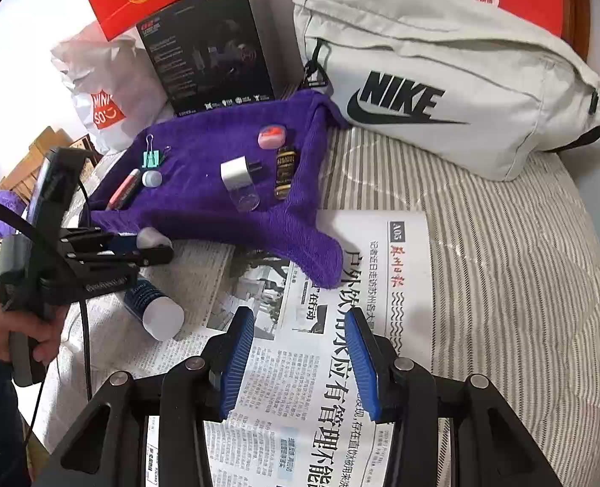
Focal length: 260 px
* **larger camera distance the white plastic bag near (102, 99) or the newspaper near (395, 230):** white plastic bag
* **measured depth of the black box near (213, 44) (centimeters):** 30.5
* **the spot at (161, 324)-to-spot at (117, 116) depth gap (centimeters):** 17.4
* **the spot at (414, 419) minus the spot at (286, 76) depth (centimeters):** -37.6
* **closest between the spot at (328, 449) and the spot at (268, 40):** spot at (328, 449)
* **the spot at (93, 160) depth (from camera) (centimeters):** 65.0
